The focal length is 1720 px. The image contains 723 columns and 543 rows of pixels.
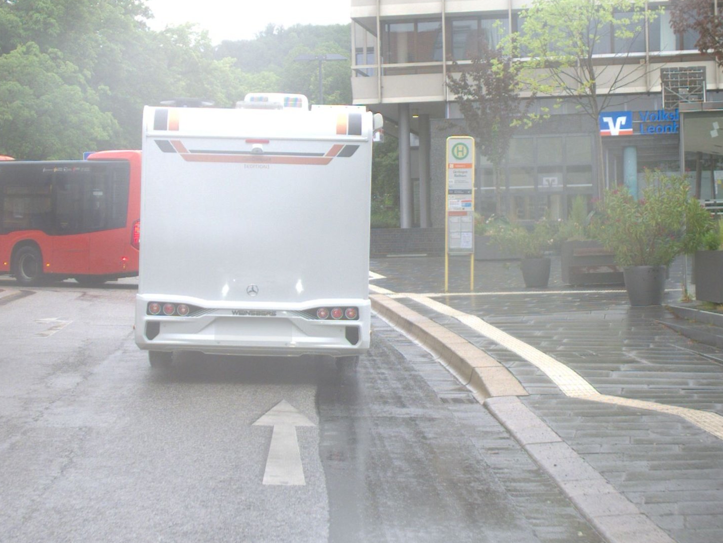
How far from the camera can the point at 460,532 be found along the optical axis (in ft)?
28.6

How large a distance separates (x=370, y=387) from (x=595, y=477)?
18.2ft

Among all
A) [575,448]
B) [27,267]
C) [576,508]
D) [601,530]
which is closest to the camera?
[601,530]

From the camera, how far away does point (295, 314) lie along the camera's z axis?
632 inches

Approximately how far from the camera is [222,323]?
52.6 feet

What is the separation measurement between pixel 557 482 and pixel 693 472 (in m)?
0.82

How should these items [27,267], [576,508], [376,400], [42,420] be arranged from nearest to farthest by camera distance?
[576,508] → [42,420] → [376,400] → [27,267]

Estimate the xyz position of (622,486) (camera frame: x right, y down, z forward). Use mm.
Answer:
(1547, 1268, 10247)

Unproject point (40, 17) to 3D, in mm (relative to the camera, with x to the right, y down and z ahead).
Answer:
(-11214, -8825, 59906)

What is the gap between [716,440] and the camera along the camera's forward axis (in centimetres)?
1216

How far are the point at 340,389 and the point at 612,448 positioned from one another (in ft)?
15.7

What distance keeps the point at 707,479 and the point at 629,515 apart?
4.04 feet

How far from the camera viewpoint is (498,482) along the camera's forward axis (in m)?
10.4

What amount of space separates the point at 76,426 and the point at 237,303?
135 inches

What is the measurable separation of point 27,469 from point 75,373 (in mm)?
6576

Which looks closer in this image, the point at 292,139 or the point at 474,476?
the point at 474,476

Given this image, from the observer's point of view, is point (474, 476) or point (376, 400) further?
point (376, 400)

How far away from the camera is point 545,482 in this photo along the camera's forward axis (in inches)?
418

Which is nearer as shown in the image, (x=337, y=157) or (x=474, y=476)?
(x=474, y=476)

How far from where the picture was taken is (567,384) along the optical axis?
15822 millimetres

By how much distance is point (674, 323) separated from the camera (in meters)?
22.2

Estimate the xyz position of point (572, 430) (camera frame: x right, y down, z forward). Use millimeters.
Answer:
(1550, 1156, 12698)

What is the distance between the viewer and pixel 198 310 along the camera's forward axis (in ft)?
52.4
